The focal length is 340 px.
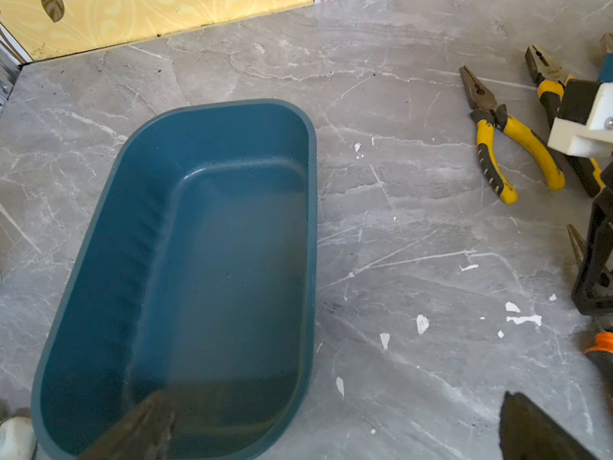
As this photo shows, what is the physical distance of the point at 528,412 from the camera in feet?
0.256

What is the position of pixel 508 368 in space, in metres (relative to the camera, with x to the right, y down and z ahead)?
(0.137, 0.088, 0.219)

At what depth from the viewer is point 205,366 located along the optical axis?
10.09 inches

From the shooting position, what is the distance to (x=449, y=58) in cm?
36.2

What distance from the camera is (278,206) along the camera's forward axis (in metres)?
0.309

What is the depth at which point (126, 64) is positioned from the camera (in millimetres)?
461

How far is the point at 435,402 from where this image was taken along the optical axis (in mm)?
219

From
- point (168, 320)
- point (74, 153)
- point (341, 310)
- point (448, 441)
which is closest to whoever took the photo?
point (448, 441)

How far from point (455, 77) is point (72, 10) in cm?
51.5

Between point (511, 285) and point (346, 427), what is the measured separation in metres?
0.153

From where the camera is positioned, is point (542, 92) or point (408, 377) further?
point (542, 92)

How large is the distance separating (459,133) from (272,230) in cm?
19.9

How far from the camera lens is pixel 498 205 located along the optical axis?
0.890 feet

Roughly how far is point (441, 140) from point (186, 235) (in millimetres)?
254

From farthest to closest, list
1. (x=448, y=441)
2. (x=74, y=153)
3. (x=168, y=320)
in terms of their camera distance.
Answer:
(x=74, y=153)
(x=168, y=320)
(x=448, y=441)

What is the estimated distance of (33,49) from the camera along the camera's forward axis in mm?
516

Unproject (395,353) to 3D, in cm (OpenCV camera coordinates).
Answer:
(6.4, 8.2, 23.7)

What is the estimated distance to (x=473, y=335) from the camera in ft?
0.762

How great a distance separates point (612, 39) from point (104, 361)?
531mm

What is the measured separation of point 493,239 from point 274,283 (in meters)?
0.180

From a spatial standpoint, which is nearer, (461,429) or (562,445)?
(562,445)

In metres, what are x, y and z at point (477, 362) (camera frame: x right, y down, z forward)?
(0.119, 0.085, 0.224)

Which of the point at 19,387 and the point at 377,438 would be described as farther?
the point at 19,387
